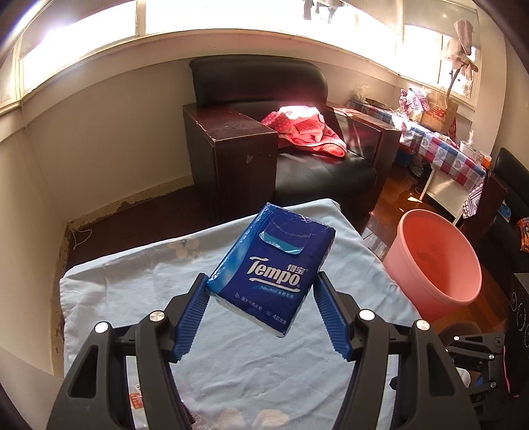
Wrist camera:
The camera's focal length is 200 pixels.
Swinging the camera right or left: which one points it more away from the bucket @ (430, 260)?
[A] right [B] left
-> B
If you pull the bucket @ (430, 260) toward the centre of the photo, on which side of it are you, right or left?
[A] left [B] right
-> A
